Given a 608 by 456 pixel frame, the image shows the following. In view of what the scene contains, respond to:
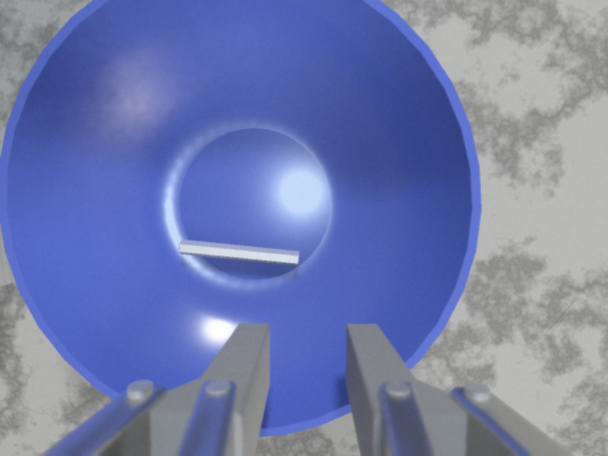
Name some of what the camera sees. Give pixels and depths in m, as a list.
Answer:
- bowl (242, 166): 0.162 m

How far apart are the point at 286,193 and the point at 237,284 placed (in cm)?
4.5

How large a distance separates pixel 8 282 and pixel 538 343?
0.237m

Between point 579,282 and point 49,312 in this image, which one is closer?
point 49,312

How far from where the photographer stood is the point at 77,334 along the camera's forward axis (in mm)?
134

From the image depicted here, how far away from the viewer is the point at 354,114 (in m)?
0.150

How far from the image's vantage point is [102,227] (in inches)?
5.96

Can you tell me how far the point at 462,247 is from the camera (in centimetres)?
12.6

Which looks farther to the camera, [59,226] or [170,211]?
[170,211]

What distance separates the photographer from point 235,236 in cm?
16.5

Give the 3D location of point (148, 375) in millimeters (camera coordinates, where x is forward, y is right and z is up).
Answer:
(141, -57, -54)

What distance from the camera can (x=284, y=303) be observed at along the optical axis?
0.165 m

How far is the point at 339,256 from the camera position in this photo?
0.164m

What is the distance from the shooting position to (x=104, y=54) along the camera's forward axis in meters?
0.130

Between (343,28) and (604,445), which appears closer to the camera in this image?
(343,28)

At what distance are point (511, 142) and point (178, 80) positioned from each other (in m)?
0.140

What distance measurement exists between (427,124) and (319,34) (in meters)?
0.049

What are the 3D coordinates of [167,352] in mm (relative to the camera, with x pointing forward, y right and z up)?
(149, -53, -49)
